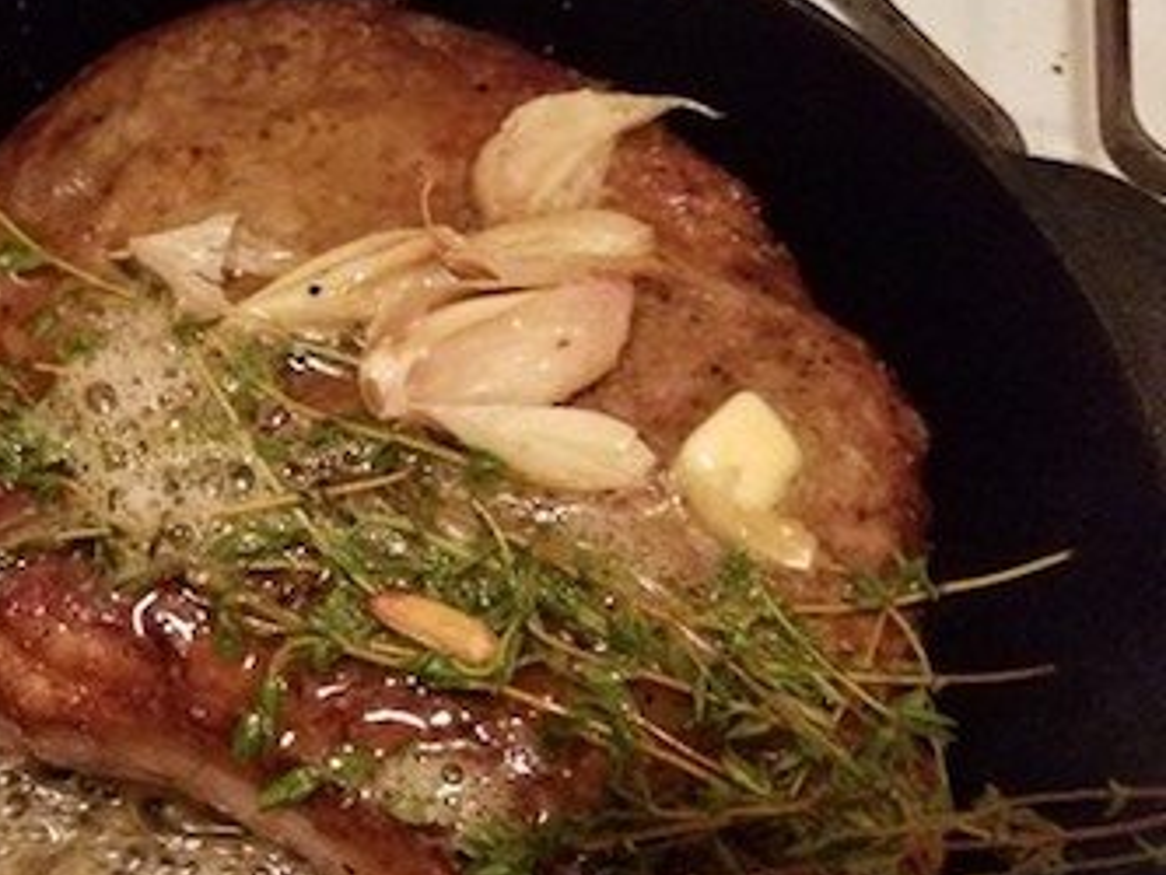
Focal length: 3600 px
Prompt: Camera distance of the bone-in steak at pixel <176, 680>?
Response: That's 57.1 centimeters.

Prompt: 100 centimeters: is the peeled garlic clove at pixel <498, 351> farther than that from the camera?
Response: No

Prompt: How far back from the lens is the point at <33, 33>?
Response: Roughly 62.3 centimeters from the viewpoint.

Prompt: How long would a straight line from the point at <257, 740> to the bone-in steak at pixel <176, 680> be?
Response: My estimate is 1.7 centimeters.

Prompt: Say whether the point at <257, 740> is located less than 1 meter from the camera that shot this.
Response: Yes

